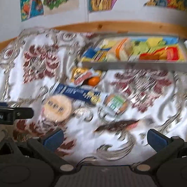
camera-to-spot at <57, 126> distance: 28.3 centimeters
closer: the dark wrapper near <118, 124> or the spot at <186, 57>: the dark wrapper near <118, 124>
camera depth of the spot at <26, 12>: 72.0 centimeters
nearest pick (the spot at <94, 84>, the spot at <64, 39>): the spot at <94, 84>
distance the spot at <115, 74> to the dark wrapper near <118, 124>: 16.0 centimeters
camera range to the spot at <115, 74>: 37.1 centimeters
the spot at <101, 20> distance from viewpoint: 61.0 centimeters
